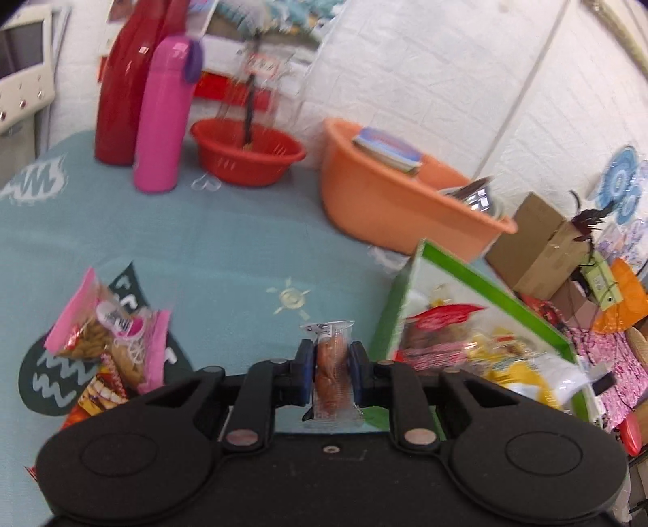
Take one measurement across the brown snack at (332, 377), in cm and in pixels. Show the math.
True span ≈ 4.5 cm
Edges: (327, 323), (336, 419)
Span in the image = √((336 - 327)² + (419 - 323)²) = 96 px
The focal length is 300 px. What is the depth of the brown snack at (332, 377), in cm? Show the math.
Distance = focal length × true span / span in the image = 300 × 4.5 / 96 = 14.1 cm
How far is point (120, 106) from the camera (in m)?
0.280
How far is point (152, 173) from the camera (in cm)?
30.0
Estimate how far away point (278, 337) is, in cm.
24.4
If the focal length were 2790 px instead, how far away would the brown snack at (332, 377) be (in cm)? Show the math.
Distance = focal length × true span / span in the image = 2790 × 4.5 / 96 = 130.8 cm
